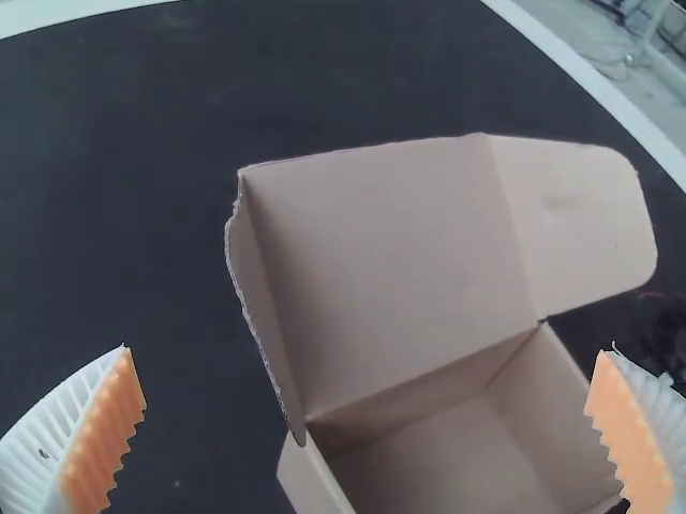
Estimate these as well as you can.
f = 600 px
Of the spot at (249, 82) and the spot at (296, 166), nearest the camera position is the spot at (296, 166).
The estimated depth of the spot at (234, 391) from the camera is 368 millimetres.
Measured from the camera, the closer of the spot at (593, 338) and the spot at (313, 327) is the spot at (313, 327).
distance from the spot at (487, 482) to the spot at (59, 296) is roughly 327 millimetres
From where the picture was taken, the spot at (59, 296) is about 373 millimetres away.
